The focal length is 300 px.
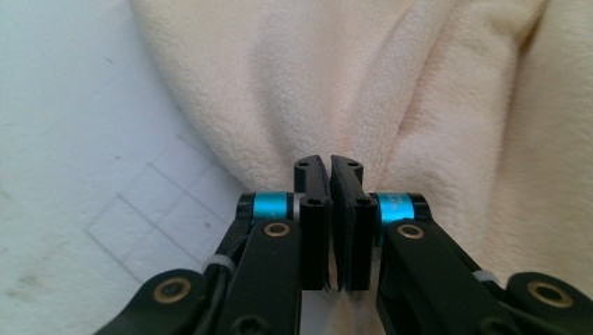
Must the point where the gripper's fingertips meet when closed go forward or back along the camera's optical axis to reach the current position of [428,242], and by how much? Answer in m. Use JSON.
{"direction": "back", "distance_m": 0.045}

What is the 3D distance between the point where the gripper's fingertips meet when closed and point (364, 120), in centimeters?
3.9

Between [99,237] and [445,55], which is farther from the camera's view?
[445,55]

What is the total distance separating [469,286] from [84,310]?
138mm

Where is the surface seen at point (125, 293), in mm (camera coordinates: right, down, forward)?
(-70, 52, 123)

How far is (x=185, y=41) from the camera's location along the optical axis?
150 millimetres

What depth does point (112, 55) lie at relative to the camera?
17.5 centimetres

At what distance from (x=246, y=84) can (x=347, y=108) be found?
4.9 cm

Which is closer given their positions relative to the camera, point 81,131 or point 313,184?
point 313,184

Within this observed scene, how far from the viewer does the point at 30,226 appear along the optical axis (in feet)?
0.437

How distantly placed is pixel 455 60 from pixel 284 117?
99mm

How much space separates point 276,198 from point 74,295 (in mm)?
102

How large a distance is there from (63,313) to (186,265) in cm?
4.9

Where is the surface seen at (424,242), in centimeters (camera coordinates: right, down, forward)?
(2.9, 1.7, 6.8)

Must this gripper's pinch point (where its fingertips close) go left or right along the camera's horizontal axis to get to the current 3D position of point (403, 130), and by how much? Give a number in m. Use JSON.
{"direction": "right", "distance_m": 0.037}

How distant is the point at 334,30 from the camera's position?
0.171 metres

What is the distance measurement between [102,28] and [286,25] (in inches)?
4.53

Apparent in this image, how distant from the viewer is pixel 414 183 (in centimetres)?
11.4

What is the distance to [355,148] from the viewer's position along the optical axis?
12.5 centimetres

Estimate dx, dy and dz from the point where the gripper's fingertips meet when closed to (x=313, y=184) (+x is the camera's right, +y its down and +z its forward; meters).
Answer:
(-0.005, -0.002, -0.024)

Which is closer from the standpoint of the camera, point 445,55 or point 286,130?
point 286,130

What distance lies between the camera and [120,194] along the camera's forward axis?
140mm

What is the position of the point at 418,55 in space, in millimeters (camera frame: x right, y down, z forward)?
(61, -57, 152)

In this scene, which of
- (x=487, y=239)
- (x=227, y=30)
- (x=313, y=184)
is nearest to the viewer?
(x=313, y=184)

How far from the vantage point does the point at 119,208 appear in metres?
0.138

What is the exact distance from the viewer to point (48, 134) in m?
0.153

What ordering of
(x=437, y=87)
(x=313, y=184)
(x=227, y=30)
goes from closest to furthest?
(x=313, y=184) < (x=437, y=87) < (x=227, y=30)
